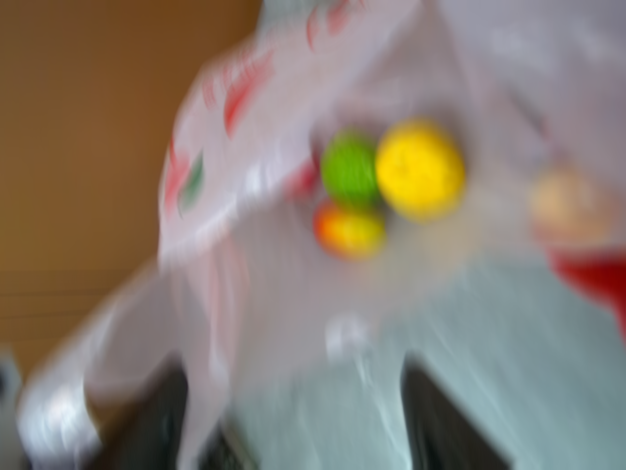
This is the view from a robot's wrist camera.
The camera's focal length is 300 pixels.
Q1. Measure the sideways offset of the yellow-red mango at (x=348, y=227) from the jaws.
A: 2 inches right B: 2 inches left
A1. A

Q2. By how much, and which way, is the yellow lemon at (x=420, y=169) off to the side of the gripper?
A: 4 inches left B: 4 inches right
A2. B

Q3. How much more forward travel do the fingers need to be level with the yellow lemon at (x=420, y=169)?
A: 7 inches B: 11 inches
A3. A

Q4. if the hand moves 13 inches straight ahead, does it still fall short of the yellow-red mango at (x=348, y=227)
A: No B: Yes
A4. A

